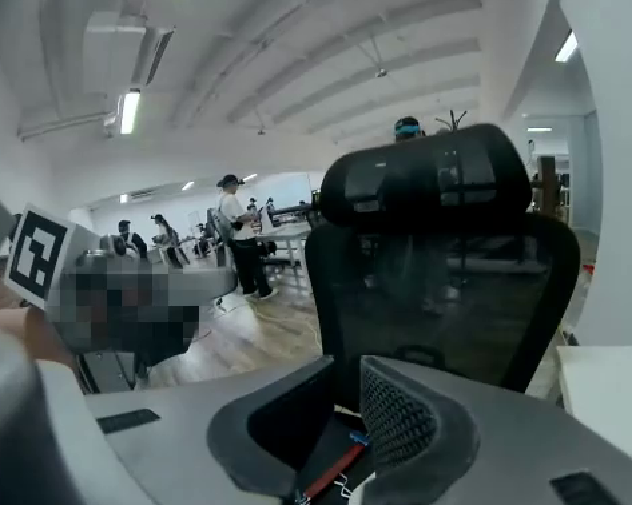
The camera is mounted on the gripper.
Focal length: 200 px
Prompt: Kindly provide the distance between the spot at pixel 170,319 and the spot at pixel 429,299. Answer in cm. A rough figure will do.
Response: 40 cm

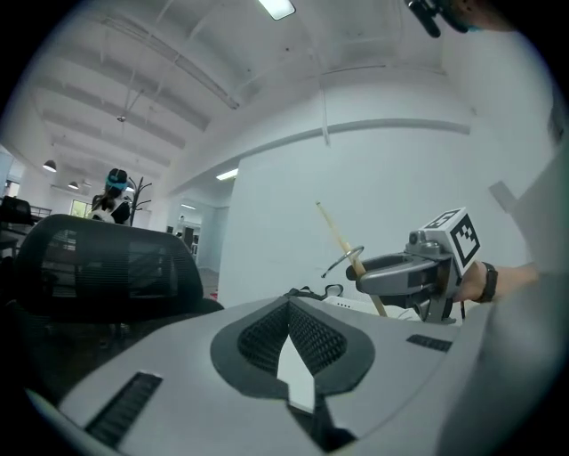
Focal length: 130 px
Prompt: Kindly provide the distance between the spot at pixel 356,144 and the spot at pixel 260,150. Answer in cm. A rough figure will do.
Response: 100 cm

